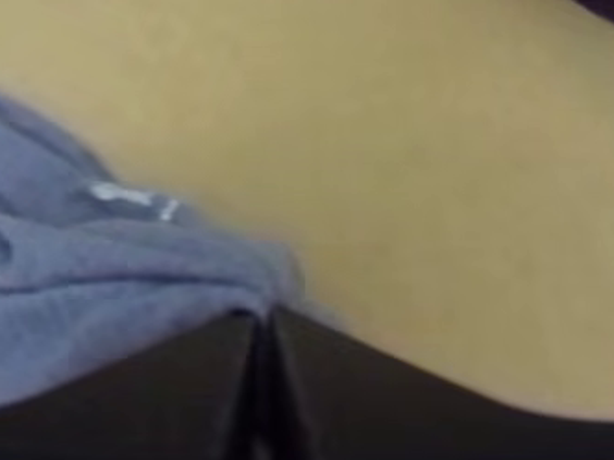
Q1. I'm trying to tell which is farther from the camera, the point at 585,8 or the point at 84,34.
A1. The point at 585,8

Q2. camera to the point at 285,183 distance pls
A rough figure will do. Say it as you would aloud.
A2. Thirty-eight centimetres

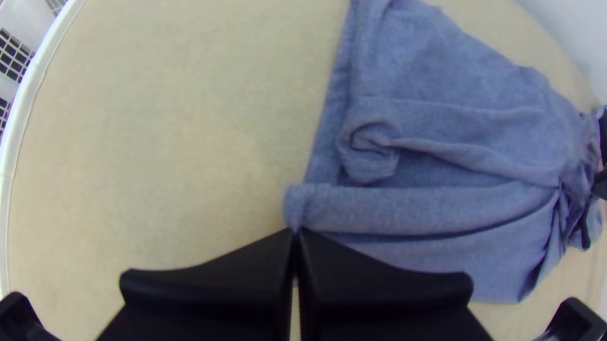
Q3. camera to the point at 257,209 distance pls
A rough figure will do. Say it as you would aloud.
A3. Fifteen centimetres

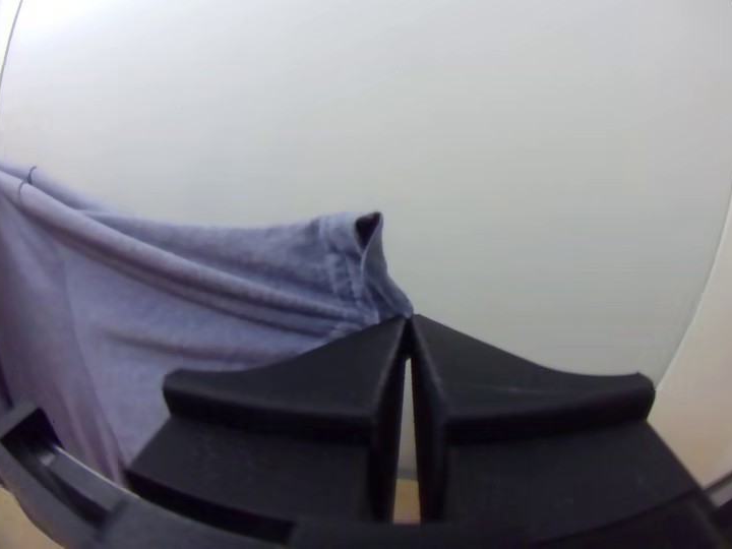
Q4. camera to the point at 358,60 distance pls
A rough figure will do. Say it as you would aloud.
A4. Forty-one centimetres

